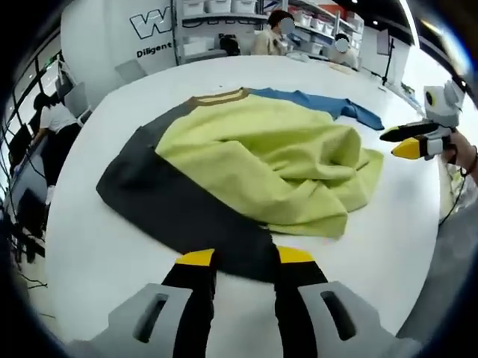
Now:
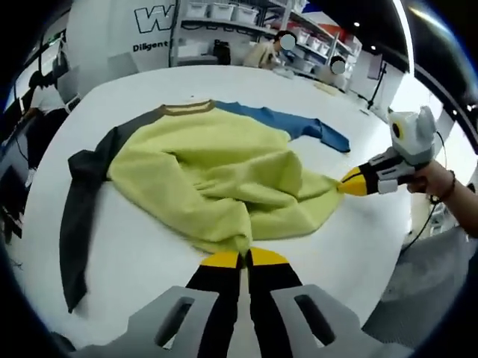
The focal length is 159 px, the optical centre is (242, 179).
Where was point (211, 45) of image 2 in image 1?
[216, 40]
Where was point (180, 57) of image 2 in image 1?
[187, 55]
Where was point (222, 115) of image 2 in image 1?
[260, 100]
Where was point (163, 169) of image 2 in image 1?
[227, 158]
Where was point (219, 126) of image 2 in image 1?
[263, 111]
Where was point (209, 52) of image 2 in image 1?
[216, 46]
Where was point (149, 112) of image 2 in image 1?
[176, 107]
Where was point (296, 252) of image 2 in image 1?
[367, 229]
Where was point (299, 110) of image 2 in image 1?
[327, 91]
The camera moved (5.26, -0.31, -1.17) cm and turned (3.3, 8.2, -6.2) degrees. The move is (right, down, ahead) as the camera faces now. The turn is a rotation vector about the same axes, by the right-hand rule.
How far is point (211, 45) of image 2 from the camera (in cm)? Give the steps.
Match in image 1: (216, 40)
Lens distortion: too large to triangulate
Depth: about 169.0 cm
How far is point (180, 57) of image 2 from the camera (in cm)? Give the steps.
Match in image 1: (187, 55)
Lens distortion: too large to triangulate
Depth: about 131.6 cm
